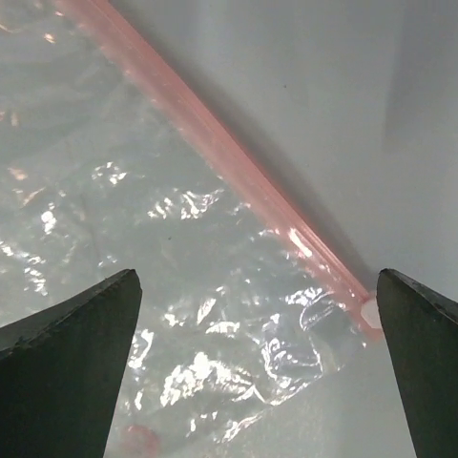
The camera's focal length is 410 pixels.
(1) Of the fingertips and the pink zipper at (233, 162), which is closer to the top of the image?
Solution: The pink zipper at (233, 162) is nearer the top of the image than the fingertips.
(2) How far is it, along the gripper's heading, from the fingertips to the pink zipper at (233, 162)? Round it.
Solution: I'd say 0.06 meters.
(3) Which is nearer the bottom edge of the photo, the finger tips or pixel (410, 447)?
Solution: Pixel (410, 447) is nearer the bottom of the photo than the finger tips.
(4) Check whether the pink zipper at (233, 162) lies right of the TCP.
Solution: no
